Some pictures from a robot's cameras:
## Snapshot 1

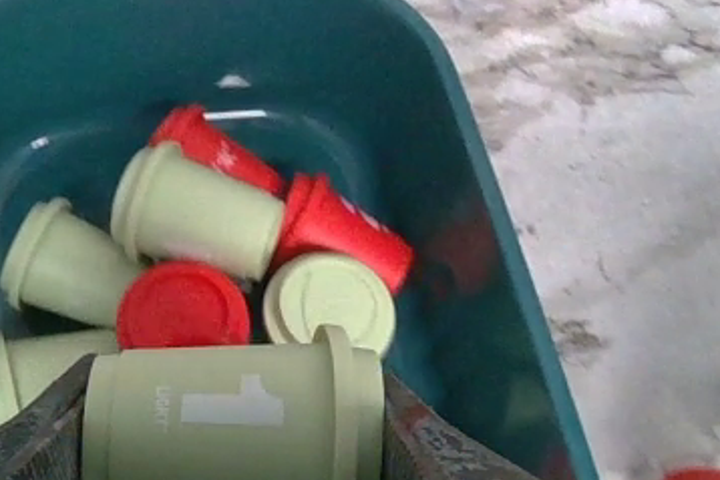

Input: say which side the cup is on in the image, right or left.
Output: Left.
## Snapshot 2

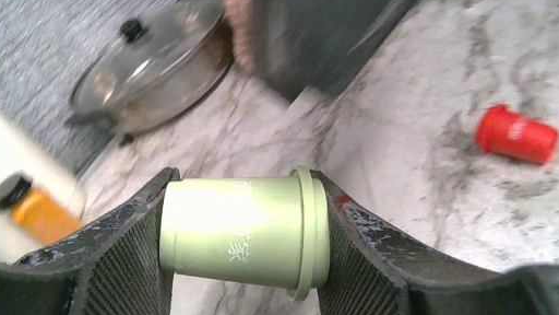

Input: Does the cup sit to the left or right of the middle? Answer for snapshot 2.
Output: Right.
